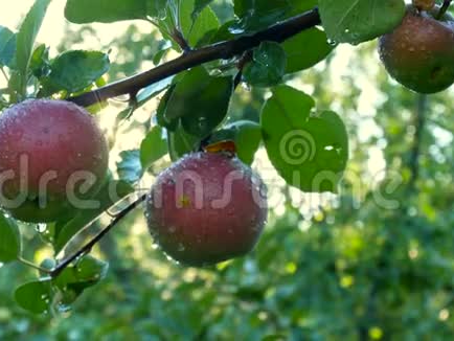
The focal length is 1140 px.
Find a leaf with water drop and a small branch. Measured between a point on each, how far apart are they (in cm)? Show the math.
Leaf with water drop: pixel (303, 141), depth ≈ 71.0 cm
Small branch: pixel (95, 237), depth ≈ 67.0 cm
Difference in the image plane ≈ 13.9 cm
Depth difference = 71.0 - 67.0 = 4.0 cm
Total distance = √(difference in the image plane² + depth difference²) = √(13.9² + 4.0²) = 14.5 cm
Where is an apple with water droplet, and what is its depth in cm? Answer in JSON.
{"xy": [43, 159], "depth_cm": 57.2}
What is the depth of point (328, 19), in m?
0.56
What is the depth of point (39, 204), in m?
0.59
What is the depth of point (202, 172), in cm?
63.7
